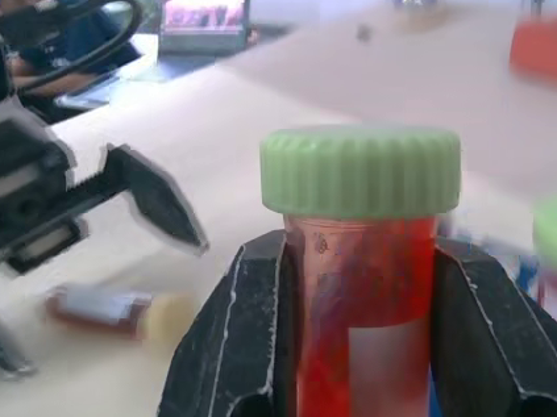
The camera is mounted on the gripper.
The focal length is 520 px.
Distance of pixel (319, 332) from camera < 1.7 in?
No.
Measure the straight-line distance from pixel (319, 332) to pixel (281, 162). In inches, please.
About 1.1 in.
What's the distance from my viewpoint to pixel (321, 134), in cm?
About 8.0 cm.
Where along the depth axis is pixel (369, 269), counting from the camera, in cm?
About 8.0 cm.
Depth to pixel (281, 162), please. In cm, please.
About 8.0 cm.
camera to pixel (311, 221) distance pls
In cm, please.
About 8.0 cm.
